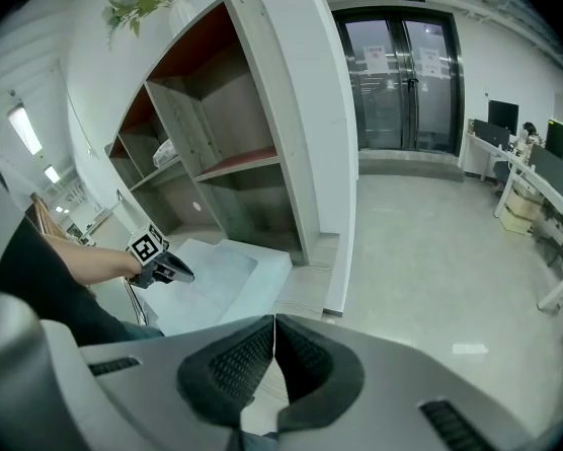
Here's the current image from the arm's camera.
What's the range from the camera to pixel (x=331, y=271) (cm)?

37.4 centimetres.

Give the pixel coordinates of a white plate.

Not in view.

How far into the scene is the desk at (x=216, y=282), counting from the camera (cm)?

41.9 centimetres.

